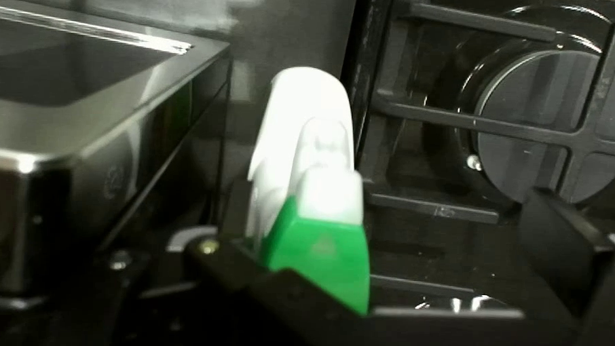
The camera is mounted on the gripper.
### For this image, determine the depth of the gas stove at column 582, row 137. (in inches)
12.4 inches

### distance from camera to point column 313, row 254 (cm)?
14.2 centimeters

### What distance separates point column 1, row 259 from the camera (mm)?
95 millimeters

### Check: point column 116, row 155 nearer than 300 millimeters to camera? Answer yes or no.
yes

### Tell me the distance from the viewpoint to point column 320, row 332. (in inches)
3.3 inches

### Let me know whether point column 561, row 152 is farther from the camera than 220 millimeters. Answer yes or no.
yes

